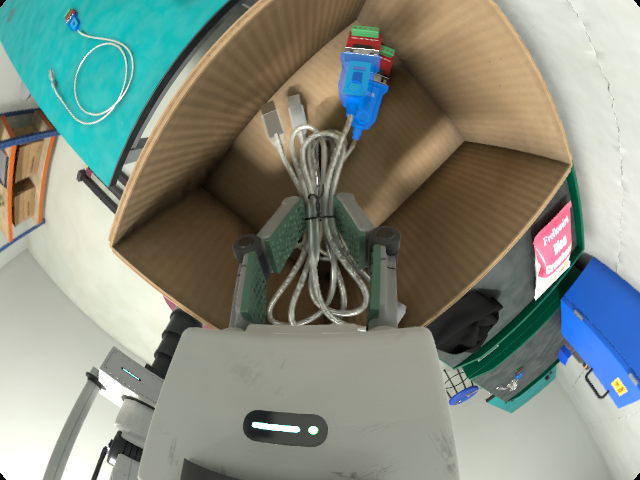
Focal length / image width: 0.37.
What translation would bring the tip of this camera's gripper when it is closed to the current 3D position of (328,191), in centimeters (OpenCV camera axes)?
(0.6, -1.8, 0.4)

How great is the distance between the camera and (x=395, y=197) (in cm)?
27.1

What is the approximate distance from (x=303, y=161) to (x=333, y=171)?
23mm

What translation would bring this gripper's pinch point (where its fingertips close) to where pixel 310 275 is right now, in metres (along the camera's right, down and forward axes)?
(-0.006, 0.039, 0.004)

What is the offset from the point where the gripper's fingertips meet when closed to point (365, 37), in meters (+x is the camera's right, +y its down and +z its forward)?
(0.044, -0.180, 0.010)

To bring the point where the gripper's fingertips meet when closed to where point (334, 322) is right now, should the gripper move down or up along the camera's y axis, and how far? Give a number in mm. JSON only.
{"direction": "down", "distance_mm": 71}

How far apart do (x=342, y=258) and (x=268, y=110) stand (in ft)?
0.44

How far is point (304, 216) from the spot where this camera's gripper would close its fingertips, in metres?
0.01

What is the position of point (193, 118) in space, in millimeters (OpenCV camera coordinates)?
(-71, -68, 109)

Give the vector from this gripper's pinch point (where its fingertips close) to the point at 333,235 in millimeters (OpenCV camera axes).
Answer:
(10, 12, 4)

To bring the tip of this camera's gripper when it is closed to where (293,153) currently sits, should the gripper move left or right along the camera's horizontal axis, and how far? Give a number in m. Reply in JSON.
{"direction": "left", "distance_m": 0.019}

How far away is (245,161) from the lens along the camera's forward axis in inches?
9.62

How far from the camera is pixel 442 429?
0.115 ft

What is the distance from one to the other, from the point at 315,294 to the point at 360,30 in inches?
9.33

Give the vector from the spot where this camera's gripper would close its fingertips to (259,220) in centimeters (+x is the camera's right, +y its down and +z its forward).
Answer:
(-7.1, -0.8, 11.7)

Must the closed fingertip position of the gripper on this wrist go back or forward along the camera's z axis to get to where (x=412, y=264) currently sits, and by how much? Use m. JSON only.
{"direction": "forward", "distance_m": 0.038}

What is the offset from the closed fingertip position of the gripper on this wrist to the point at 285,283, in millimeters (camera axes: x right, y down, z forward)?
(-24, 46, 9)

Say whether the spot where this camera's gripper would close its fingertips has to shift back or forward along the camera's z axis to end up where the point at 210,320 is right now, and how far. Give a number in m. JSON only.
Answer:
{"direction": "back", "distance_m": 0.018}

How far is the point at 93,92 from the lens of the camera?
25.6 centimetres

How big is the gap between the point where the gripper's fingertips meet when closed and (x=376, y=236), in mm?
54
